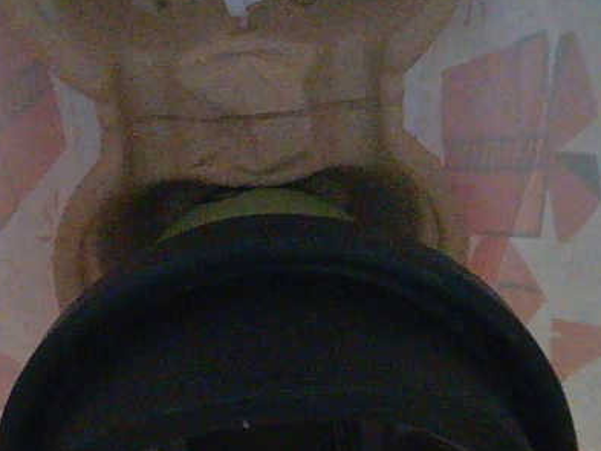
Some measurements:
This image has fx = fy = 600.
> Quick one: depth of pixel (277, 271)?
Roughly 8.5 centimeters from the viewpoint.
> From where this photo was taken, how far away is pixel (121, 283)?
It's roughly 8.3 centimeters from the lens.
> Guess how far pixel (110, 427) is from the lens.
Maybe 6.8 centimeters.
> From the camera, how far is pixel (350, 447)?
Roughly 7.5 centimeters from the viewpoint.
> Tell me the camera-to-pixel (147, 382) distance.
7.2 centimeters, roughly.
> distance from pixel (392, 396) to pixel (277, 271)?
It's about 2.5 centimeters.
